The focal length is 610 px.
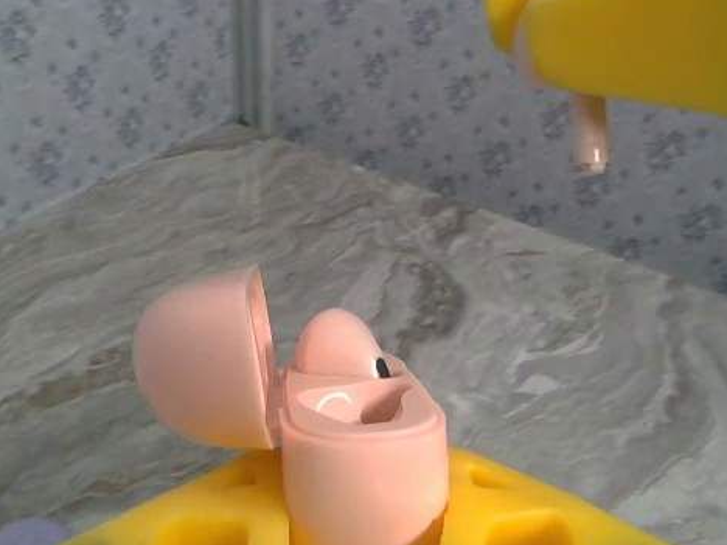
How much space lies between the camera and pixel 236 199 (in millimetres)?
666

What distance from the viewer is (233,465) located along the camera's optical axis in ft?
0.269

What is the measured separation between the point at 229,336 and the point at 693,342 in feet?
1.858

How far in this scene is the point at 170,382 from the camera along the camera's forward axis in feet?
0.234

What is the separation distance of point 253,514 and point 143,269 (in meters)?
0.519

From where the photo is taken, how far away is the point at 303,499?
68mm

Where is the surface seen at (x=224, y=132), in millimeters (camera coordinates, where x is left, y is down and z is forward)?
(183, -184, 795)

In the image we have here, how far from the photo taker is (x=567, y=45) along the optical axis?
0.320ft

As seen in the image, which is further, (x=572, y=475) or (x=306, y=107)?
(x=306, y=107)

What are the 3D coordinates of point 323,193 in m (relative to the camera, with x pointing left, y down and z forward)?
(0.045, -0.090, 0.692)

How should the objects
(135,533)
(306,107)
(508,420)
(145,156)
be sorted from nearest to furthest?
(135,533) → (508,420) → (145,156) → (306,107)

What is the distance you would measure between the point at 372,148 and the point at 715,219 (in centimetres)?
41.4

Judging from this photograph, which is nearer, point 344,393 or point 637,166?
point 344,393

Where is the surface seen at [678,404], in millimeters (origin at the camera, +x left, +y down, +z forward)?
(-246, 103, 480)

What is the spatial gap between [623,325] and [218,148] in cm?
50.9

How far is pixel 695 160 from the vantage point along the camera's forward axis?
2.044 ft

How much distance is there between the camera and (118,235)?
0.592 meters

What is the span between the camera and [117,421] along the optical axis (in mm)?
417

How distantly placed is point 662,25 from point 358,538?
0.082 metres

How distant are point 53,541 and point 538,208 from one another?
0.599 metres

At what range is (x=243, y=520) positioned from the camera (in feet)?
0.225

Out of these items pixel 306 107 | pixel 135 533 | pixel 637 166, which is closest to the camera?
pixel 135 533
